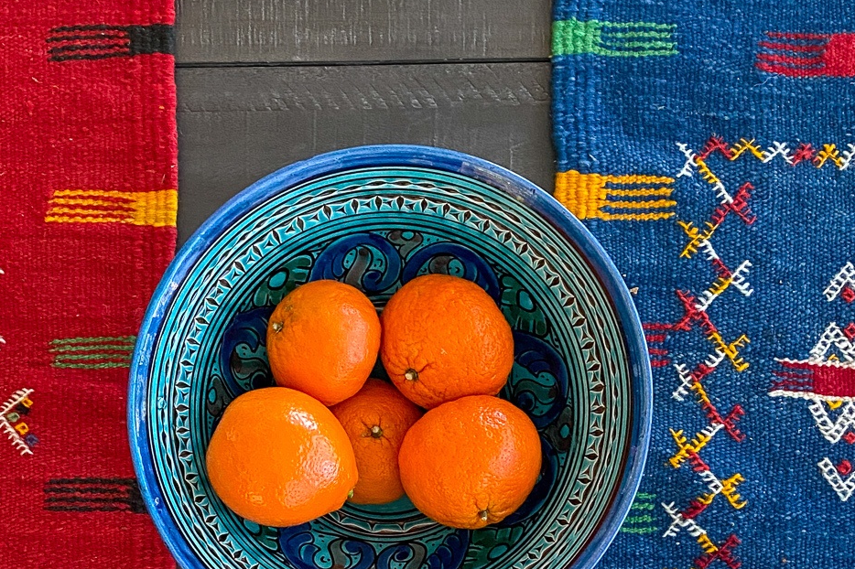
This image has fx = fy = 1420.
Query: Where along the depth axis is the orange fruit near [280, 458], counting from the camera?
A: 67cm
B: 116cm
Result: A
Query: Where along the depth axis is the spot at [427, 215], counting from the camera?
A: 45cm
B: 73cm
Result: B
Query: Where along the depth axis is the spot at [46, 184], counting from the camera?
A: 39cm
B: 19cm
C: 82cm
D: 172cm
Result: C
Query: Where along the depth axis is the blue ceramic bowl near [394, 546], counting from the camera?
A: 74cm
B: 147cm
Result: A
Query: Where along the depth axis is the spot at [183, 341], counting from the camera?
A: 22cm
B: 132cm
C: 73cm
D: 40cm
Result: C
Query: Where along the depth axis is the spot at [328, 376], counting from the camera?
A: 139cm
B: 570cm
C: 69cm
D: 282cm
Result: C
